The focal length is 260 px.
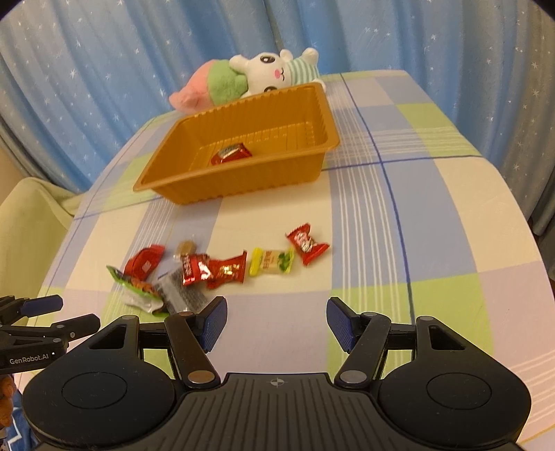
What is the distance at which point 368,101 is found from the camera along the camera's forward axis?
0.425m

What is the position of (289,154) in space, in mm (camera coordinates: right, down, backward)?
(13, -91, -264)

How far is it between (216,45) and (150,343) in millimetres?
859

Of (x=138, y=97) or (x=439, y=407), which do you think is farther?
(x=138, y=97)

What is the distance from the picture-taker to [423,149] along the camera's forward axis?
31.1cm

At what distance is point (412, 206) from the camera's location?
0.861ft

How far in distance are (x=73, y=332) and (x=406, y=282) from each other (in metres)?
0.299

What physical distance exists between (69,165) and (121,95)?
578mm

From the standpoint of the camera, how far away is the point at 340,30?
51.7 centimetres

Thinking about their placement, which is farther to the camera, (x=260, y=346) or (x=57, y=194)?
(x=57, y=194)

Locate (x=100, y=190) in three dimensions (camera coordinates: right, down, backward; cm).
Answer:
(-42.6, -12.2, -51.3)

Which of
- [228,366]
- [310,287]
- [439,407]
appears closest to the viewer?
[439,407]

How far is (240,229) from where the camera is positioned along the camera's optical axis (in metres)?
0.312

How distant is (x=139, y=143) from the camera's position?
61.5 cm

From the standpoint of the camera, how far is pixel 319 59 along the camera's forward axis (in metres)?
0.621

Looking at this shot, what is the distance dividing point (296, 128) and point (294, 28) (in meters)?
0.395

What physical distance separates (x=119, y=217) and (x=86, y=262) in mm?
104

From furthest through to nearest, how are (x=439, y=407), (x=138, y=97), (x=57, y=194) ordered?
1. (x=57, y=194)
2. (x=138, y=97)
3. (x=439, y=407)

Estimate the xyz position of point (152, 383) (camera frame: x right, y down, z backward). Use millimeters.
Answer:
(-30, 34, -51)

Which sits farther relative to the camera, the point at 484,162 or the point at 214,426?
the point at 484,162

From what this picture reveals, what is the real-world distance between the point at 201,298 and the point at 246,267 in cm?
5.9

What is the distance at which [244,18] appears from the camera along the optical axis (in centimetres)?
47.2

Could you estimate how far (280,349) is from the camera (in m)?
0.212
